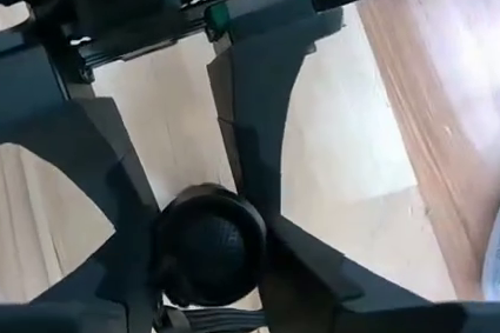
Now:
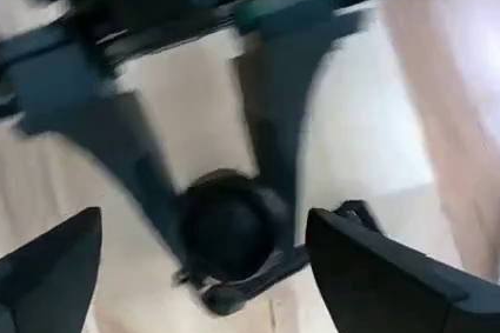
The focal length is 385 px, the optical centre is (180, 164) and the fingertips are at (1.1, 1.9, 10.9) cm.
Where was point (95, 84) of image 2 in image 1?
[64, 89]
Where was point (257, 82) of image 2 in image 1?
[230, 87]
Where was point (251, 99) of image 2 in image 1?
[226, 106]
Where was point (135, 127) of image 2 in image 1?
[107, 136]
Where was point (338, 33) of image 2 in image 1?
[313, 36]
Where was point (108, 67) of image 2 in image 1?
[77, 71]
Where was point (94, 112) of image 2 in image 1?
[62, 120]
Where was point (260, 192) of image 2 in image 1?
[247, 209]
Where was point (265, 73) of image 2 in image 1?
[238, 77]
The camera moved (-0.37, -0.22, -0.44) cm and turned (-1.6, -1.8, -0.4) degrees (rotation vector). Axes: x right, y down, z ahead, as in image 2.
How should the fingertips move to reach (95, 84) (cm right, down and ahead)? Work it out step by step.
Match in image 1: (64, 89)
Lens distortion: small
With the camera's turn undone = (64, 89) rotated by (1.6, 1.8, 0.4) degrees = (77, 78)
Shift in x = 77 - 95 = -18 px
Pixels from centre = 77 - 180 = -103 px
Depth = (focal length · move right - pixels from centre · move ahead) / shift = (385 · (-0.37) - (-103) · (-0.44)) / (-18) = (-142.45 - 45.32) / (-18) = -187.77 / (-18) = 10.4 cm
Right of the camera = (x - centre x) · depth / focal length = (95 - 180) · 10.4 / 385 = -2.3 cm
Down from the camera = (y - centre y) · depth / focal length = (84 - 164) · 10.4 / 385 = -2.2 cm
From the fingertips = (right, down, depth) - fingertips = (-2.3, -2.2, 10.4) - (1.1, 1.9, 10.9) = (-3.4, -4.1, -0.5) cm
Between the fingers? no
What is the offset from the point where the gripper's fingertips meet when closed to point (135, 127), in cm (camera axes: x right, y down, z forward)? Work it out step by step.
Match in image 1: (107, 136)
Lens distortion: small
With the camera's turn undone = (107, 136) rotated by (1.6, 1.8, 0.4) degrees = (120, 125)
Shift in x = 120 - 135 = -15 px
Pixels from centre = 120 - 180 = -60 px
Depth = (focal length · move right - pixels from centre · move ahead) / shift = (385 · (-0.37) - (-60) · (-0.44)) / (-15) = (-142.45 - 26.4) / (-15) = -168.85 / (-15) = 11.3 cm
Right of the camera = (x - centre x) · depth / focal length = (135 - 180) · 11.3 / 385 = -1.3 cm
Down from the camera = (y - centre y) · depth / focal length = (127 - 164) · 11.3 / 385 = -1.1 cm
From the fingertips = (right, down, depth) - fingertips = (-1.3, -1.1, 11.3) - (1.1, 1.9, 10.9) = (-2.4, -3.0, 0.4) cm
Between the fingers? no
